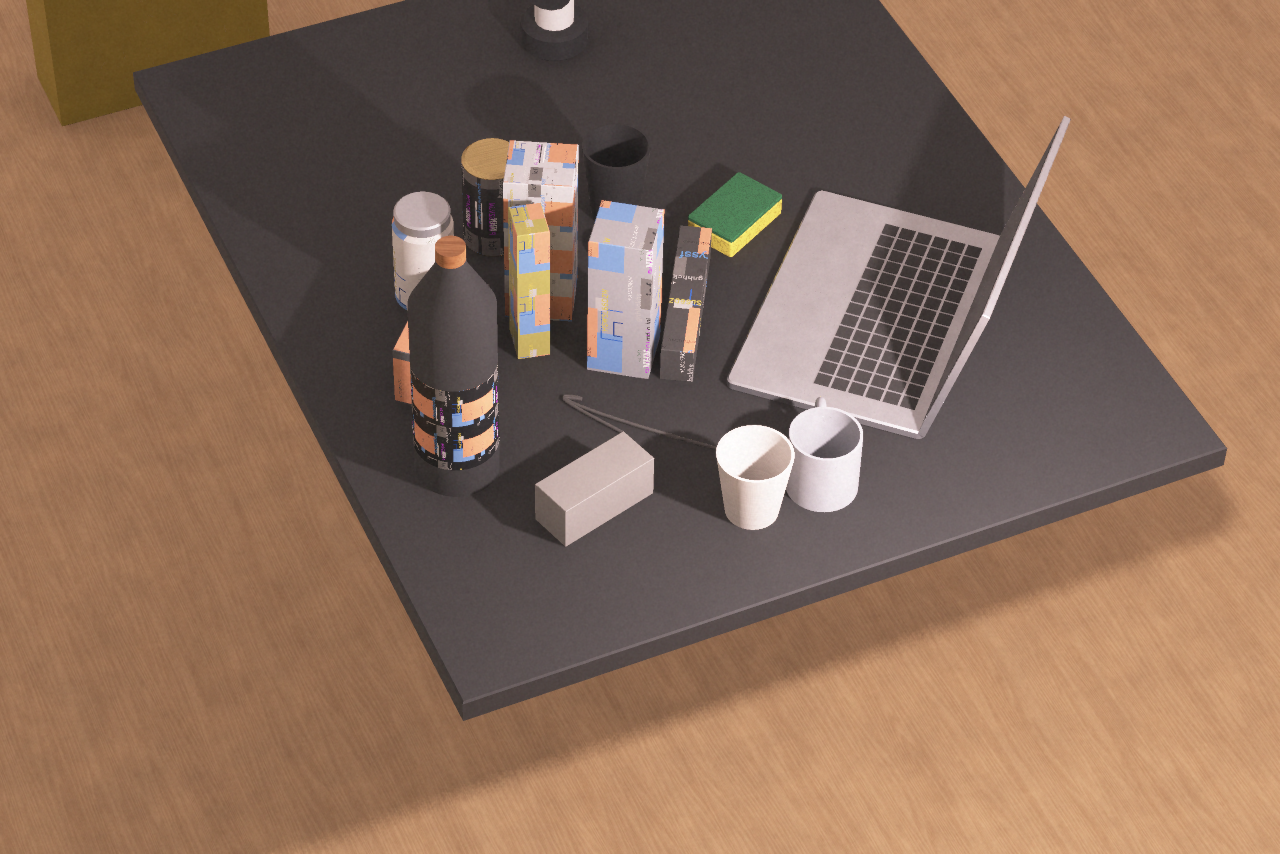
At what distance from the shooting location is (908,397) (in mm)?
3428

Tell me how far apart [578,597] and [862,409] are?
0.388 metres

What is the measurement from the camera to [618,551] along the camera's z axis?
10.791 feet

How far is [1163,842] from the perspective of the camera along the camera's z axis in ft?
13.202

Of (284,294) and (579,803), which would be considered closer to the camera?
(284,294)

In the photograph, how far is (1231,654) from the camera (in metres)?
4.233

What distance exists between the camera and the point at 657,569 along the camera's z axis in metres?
3.274

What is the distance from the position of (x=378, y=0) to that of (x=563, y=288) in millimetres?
1750

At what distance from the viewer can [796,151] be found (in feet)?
12.173

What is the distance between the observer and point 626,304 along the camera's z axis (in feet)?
11.096

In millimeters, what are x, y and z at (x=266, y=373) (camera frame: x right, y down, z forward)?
(-521, -75, 4550)

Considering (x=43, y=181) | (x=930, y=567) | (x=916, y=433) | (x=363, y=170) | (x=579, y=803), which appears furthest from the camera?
(x=43, y=181)

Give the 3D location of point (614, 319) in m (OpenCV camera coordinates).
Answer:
(-0.027, -0.112, 3.401)

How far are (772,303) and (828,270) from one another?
0.269 ft

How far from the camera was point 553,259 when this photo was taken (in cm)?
344.8

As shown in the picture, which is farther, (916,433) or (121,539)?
(121,539)

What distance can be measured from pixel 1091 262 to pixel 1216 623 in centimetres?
68.9
